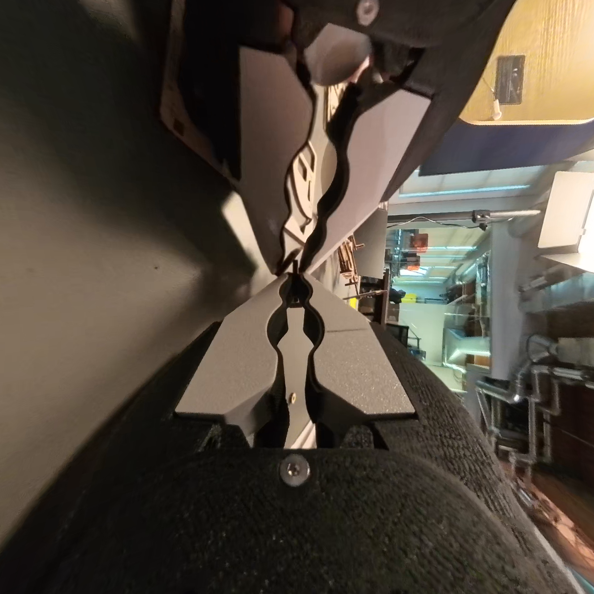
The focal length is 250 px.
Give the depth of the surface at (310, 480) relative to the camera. 4.9 cm
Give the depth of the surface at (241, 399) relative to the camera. 6.8 cm
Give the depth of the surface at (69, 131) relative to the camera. 6.4 cm
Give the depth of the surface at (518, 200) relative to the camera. 439.0 cm
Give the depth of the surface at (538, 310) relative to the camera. 363.5 cm
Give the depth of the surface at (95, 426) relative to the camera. 7.4 cm
